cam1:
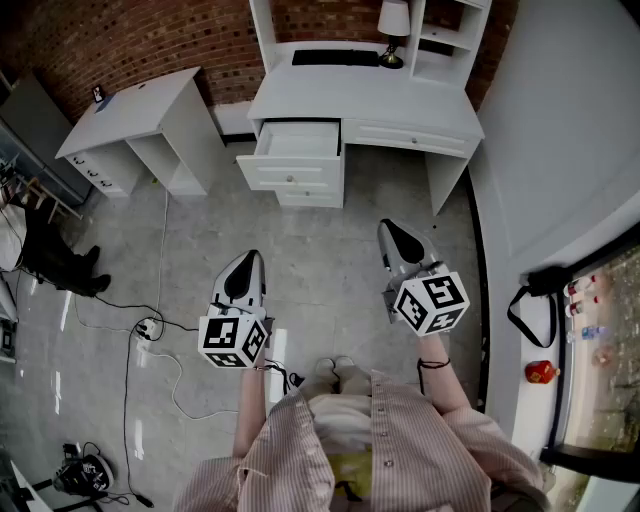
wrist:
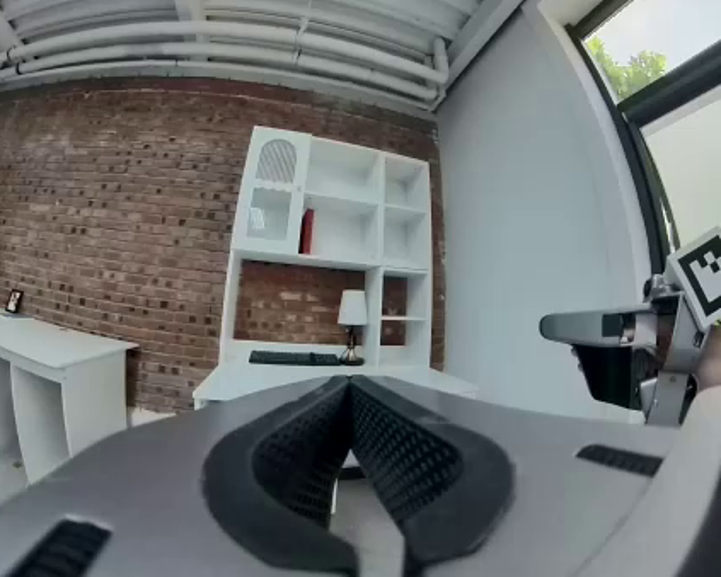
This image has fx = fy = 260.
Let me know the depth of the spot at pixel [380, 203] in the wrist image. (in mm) Approx. 1288 mm
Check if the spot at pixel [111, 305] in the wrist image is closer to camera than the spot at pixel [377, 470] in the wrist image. No
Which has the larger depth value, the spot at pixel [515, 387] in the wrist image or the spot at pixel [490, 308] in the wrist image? The spot at pixel [490, 308] in the wrist image
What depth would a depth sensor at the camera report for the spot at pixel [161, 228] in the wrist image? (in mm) Approx. 1195 mm
